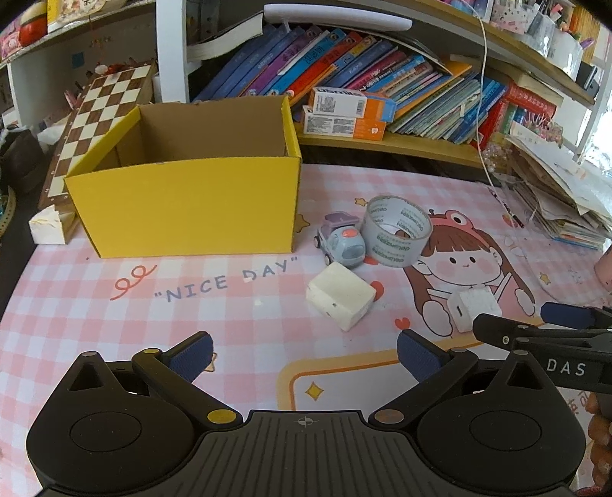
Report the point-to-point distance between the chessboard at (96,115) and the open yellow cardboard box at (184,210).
300 mm

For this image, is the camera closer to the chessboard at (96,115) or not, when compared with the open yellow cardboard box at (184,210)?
no

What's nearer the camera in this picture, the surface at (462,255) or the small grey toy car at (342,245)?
the small grey toy car at (342,245)

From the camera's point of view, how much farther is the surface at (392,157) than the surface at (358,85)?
226 mm

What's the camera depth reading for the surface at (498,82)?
429 mm

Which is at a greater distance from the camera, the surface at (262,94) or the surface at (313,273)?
the surface at (262,94)

